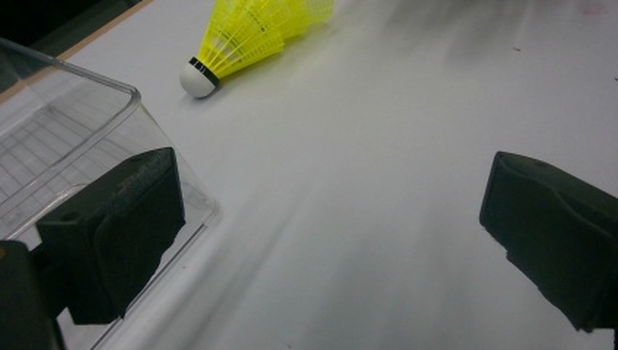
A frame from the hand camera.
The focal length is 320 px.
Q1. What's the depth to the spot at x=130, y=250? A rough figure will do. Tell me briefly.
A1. The spot at x=130, y=250 sits about 67 mm away.

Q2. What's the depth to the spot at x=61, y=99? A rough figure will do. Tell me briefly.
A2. The spot at x=61, y=99 sits about 230 mm away.

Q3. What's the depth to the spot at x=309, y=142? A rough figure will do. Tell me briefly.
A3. The spot at x=309, y=142 sits about 196 mm away.

